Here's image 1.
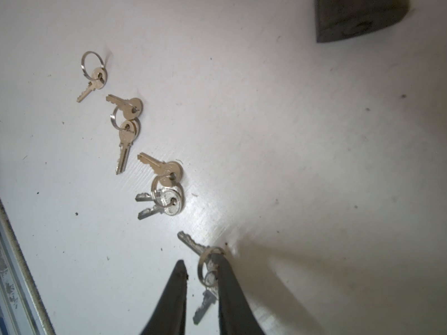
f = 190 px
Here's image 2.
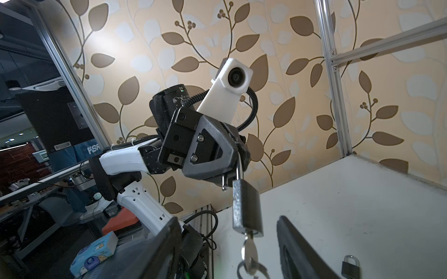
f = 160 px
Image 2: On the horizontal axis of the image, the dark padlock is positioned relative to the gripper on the right.
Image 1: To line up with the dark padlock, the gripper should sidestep right.
